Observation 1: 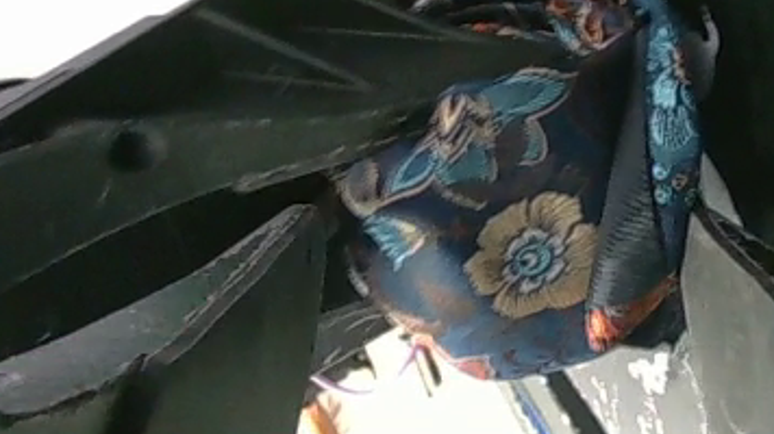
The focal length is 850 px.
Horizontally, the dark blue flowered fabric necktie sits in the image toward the right.
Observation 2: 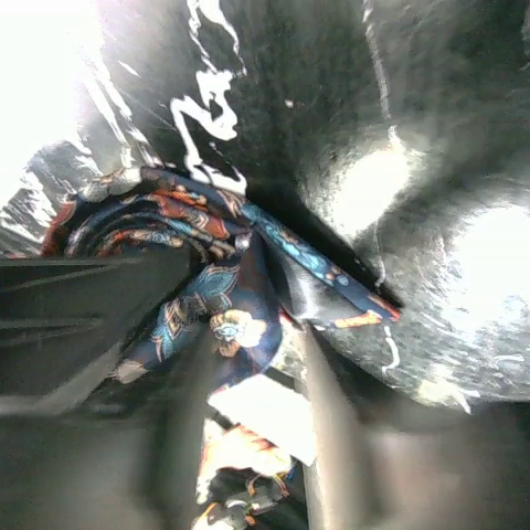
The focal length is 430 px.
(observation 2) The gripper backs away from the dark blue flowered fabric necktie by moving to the right.
